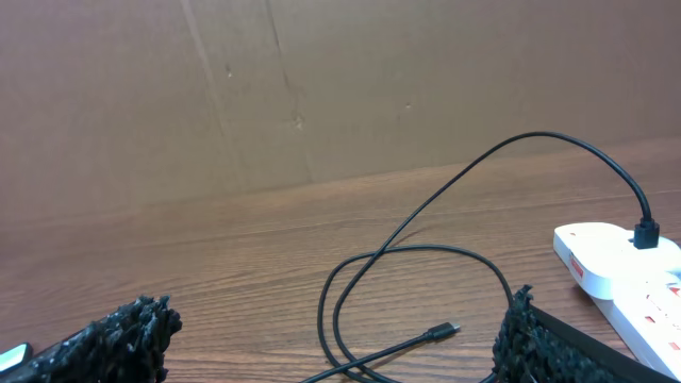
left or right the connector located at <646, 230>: Right.
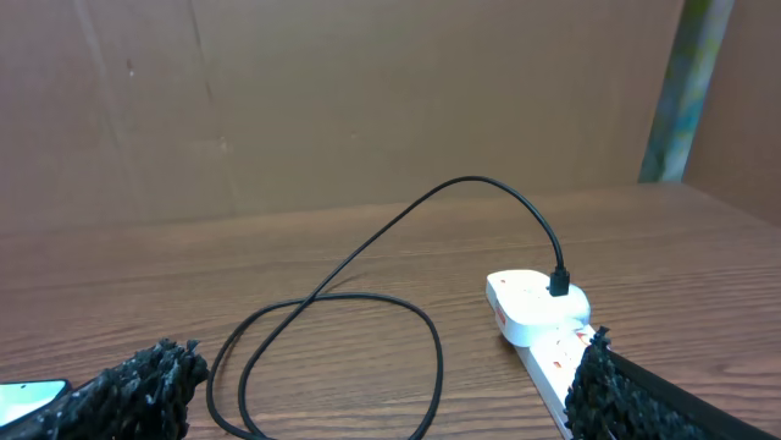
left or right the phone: Left.
